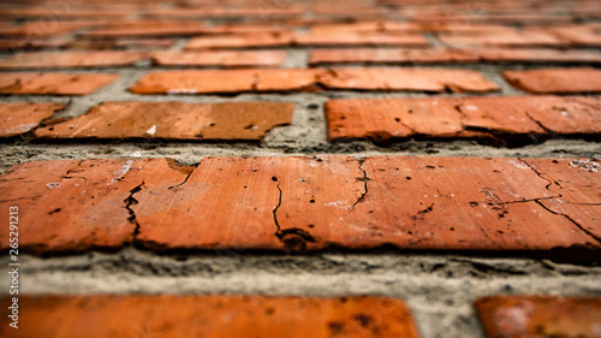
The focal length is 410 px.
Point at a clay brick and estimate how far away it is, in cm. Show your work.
Location: (314, 79)
Edges: (134, 87), (491, 83)
Size in pixels = sqrt((491 - 134)**2 + (87 - 83)**2) = 357 px
True size ~ 23.3 cm
Distance = focal length * true size / size in pixels = 410 * 23.3 / 357 = 26.8 cm
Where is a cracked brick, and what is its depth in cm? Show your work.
Location: (174, 123)
Edges: (35, 132), (292, 113)
Size in pixels = sqrt((292 - 35)**2 + (132 - 113)**2) = 258 px
True size ~ 14.3 cm
Distance = focal length * true size / size in pixels = 410 * 14.3 / 258 = 22.7 cm
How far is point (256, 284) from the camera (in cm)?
15.2
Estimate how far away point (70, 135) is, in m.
0.220
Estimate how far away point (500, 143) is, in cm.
21.6
